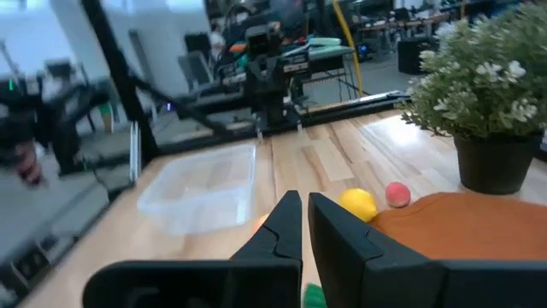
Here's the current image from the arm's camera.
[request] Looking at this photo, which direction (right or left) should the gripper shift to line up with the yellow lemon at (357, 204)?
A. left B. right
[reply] B.
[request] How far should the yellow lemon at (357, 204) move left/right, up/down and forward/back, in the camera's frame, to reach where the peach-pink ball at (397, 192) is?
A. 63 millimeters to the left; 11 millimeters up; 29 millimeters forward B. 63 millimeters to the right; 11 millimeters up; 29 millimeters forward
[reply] B.
